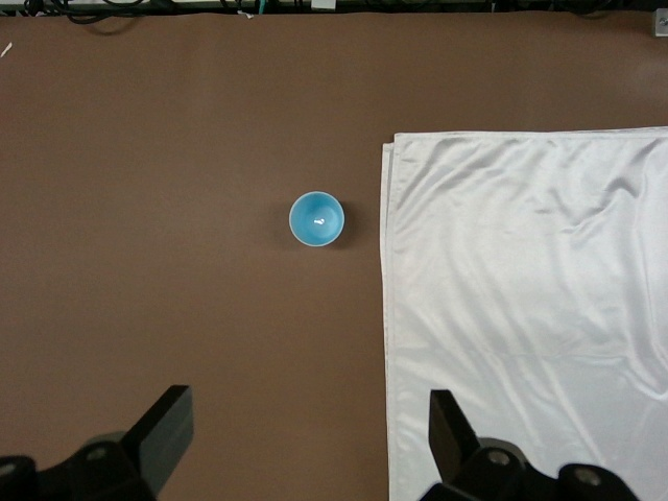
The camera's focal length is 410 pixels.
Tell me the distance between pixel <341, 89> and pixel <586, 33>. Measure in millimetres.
Best guess: 382 millimetres.
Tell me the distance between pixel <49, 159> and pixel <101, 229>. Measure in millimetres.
Best guess: 148 millimetres.
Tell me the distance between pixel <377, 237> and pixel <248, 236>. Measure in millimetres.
Best guess: 207 millimetres.
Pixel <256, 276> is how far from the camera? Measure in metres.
That's 0.656 metres.
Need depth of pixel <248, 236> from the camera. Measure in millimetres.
It's roughly 655 millimetres from the lens.
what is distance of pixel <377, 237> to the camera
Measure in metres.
Approximately 0.642 metres.
